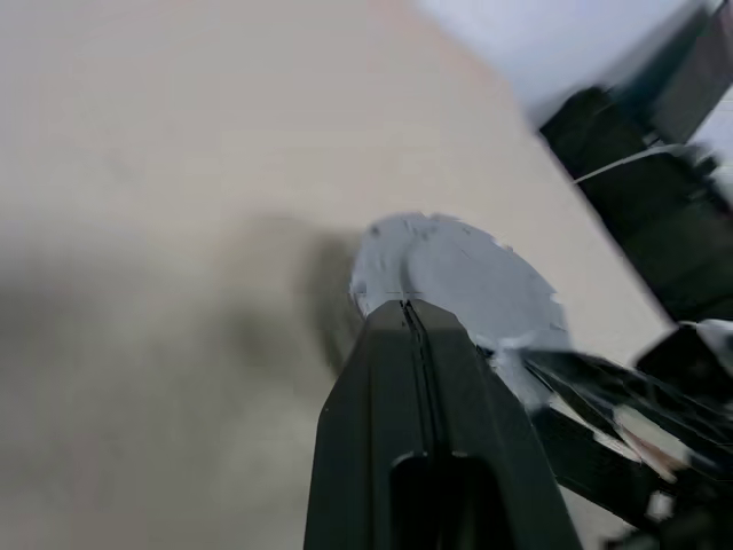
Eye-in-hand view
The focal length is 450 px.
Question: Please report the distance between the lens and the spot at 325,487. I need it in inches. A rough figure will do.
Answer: 2 in

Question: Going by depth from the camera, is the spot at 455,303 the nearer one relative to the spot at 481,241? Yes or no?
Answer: yes

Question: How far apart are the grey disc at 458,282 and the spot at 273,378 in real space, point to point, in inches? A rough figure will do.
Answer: 3 in

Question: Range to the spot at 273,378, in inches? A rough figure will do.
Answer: 6 in

